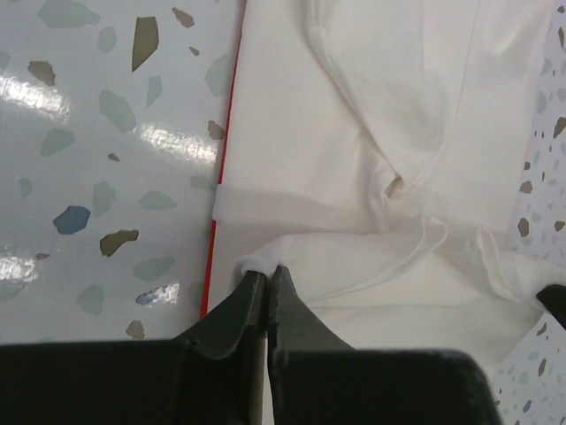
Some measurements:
The point at (x=280, y=157) is less than 8 centimetres from camera, true? Yes or no?
Answer:
No
distance from camera to the point at (x=412, y=91) in cm? Reply in plain English.
Answer:
That's 20.3 centimetres.
Tell me if the point at (x=460, y=57) is farther away than the point at (x=373, y=245). Yes or no?
Answer:
Yes
